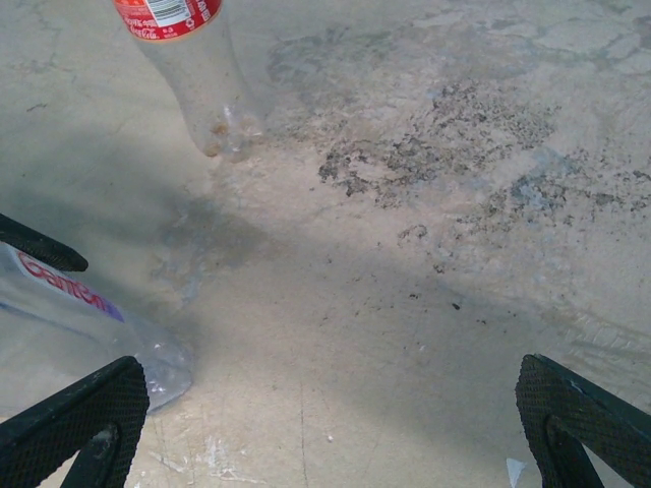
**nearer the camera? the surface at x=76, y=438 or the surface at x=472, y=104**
The surface at x=76, y=438

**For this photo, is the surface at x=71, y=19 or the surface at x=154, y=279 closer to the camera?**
The surface at x=154, y=279

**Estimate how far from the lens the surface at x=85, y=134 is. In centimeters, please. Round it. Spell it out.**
Thirty-eight centimetres

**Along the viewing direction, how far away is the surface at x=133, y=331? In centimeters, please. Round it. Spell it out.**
Twenty centimetres

